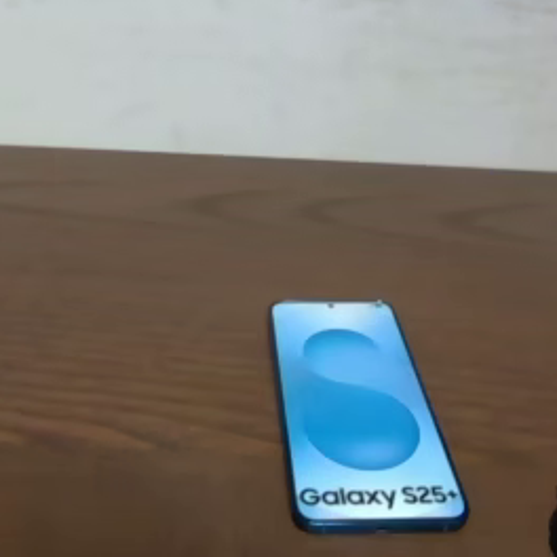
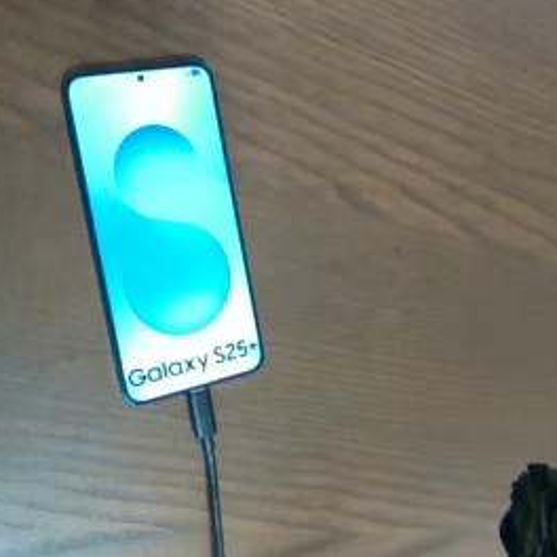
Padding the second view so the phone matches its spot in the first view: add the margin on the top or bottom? top
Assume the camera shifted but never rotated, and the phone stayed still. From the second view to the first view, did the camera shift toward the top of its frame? yes
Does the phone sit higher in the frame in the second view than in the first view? yes
